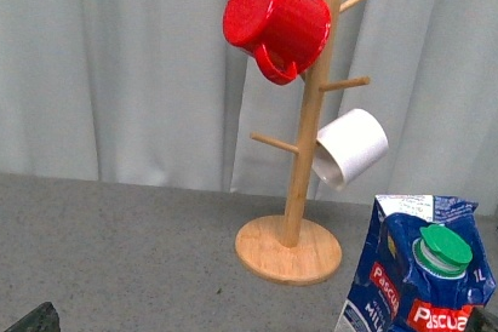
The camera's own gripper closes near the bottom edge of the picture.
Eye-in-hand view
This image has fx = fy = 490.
If the gripper moves 6.8 inches in the direction it points, is it still short of the red mug seen at (x=279, y=24), or not? (yes/no)
Yes.
Determine the lateral and vertical displacement of the end effector required to align it with the red mug seen at (x=279, y=24) in the gripper's own frame.
Right: 1.8 inches / up: 0.6 inches.
